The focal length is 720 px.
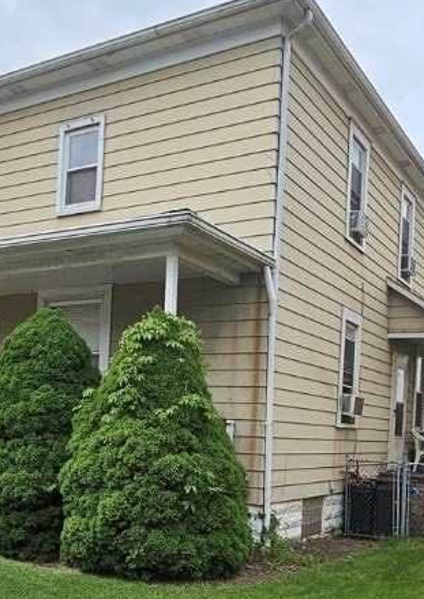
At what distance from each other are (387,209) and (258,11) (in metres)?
5.40

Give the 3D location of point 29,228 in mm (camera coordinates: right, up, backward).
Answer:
(-2712, 1053, -10596)

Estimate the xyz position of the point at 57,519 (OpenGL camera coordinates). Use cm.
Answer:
(-155, -221, -712)

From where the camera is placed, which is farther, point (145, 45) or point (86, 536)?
point (145, 45)

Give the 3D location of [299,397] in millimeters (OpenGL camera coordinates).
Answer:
(1120, -1266, -9339)

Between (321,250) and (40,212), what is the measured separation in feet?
13.5

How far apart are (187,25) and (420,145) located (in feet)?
60.2

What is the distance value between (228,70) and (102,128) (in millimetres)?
2049

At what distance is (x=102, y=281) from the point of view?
9621 millimetres

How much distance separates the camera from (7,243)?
325 inches

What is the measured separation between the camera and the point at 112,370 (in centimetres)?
708

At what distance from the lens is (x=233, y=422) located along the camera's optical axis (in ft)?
27.8

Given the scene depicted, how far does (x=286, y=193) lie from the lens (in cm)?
897

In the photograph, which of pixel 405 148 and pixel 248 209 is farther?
pixel 405 148

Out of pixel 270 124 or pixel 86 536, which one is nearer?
pixel 86 536

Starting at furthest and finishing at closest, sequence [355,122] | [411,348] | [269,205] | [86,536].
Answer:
[411,348] → [355,122] → [269,205] → [86,536]

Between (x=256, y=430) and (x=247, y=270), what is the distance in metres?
1.87

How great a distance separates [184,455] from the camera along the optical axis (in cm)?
655

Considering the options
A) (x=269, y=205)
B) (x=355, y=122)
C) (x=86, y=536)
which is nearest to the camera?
(x=86, y=536)

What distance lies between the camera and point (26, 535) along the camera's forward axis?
6.99 metres

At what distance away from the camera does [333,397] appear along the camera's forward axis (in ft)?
34.7

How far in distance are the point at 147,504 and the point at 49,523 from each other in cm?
139

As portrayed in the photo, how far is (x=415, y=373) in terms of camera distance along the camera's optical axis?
47.7ft
